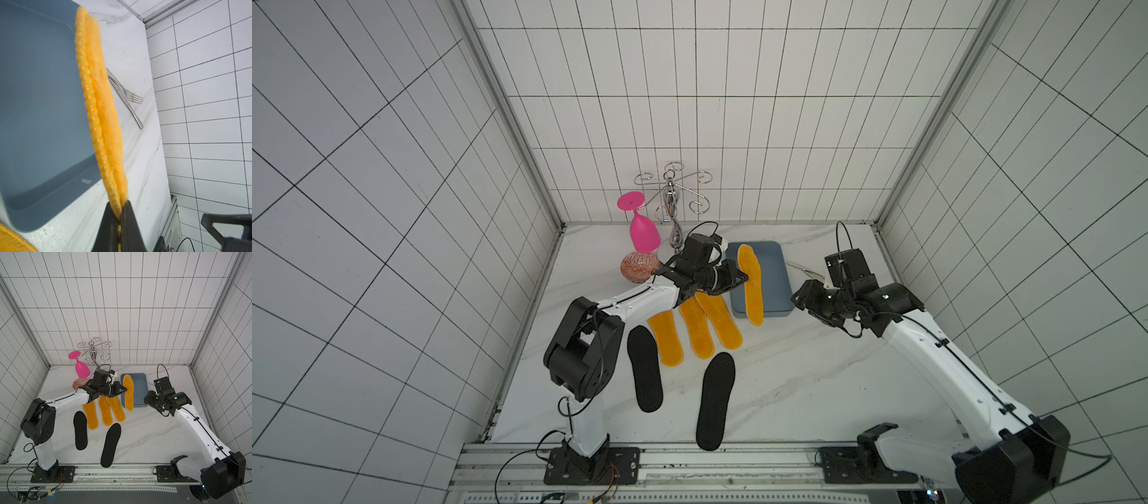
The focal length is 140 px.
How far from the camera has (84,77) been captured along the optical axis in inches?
2.83

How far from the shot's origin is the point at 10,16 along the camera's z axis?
17.2 cm

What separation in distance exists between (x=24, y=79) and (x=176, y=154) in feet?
2.013

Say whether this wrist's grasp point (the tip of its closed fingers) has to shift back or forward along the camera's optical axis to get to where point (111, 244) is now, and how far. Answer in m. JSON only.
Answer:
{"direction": "back", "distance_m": 0.034}

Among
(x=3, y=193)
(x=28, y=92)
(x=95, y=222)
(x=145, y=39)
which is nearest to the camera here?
(x=3, y=193)

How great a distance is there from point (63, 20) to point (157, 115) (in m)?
0.443

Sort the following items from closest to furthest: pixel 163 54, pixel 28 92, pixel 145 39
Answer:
pixel 28 92, pixel 145 39, pixel 163 54

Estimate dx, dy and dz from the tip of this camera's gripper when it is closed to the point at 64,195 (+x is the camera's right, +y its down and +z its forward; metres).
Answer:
(-0.082, 0.044, 0.104)

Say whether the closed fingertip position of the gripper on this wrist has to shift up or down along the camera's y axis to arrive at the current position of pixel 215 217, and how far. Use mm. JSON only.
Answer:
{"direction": "down", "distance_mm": 70}

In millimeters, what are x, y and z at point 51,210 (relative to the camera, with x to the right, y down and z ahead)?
(-94, 100, 171)

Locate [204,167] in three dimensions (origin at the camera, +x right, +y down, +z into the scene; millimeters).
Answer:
(312, 155, 593)

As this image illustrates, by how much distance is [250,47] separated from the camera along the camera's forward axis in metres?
0.469

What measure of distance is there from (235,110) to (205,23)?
0.303 metres

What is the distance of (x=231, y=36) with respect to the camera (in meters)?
0.489

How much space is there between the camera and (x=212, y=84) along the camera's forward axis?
0.536m

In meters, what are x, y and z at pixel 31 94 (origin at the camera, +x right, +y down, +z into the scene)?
(-0.133, -0.041, 0.187)

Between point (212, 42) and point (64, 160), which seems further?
point (212, 42)

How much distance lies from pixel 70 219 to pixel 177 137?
1.713ft

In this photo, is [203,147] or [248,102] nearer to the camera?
[248,102]

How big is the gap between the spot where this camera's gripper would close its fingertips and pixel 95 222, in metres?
0.223

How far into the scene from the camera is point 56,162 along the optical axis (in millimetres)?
212

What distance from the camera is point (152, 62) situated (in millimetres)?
638

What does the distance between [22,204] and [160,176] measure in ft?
1.597

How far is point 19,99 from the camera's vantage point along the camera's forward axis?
175 mm

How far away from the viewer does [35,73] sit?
194 millimetres

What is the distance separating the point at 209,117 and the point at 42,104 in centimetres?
56.2

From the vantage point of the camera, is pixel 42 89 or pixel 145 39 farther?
pixel 145 39
